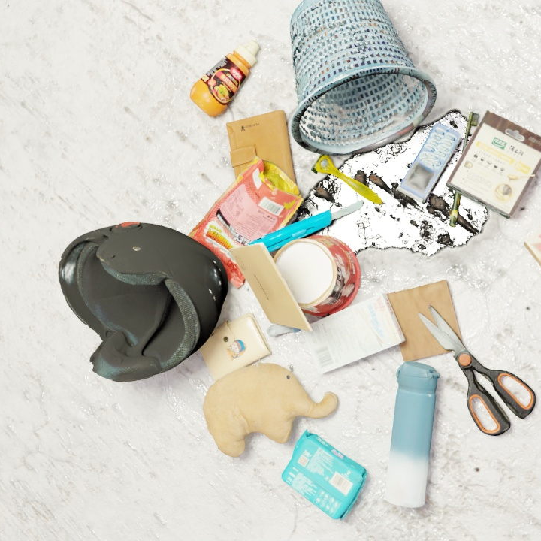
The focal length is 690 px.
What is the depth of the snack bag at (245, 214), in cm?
116.4
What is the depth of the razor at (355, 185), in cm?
114.5
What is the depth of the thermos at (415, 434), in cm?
108.4
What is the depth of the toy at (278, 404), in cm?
114.8
